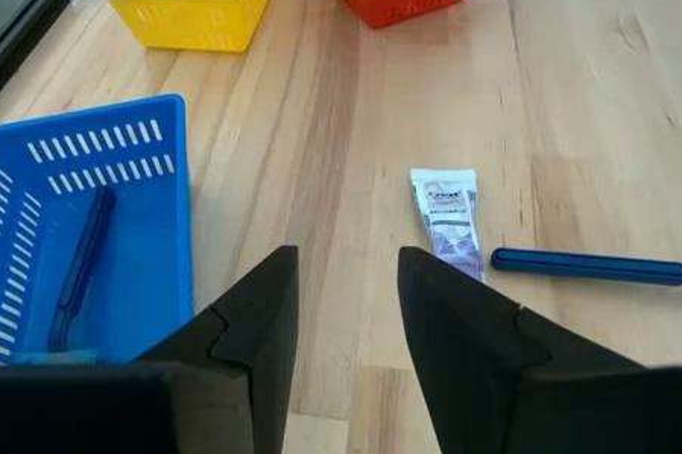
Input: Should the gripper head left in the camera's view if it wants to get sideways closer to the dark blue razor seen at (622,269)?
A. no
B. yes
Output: A.
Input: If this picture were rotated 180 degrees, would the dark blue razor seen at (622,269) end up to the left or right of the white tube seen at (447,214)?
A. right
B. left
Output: B.
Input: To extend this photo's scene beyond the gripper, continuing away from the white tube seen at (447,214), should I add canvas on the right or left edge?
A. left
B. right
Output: A.
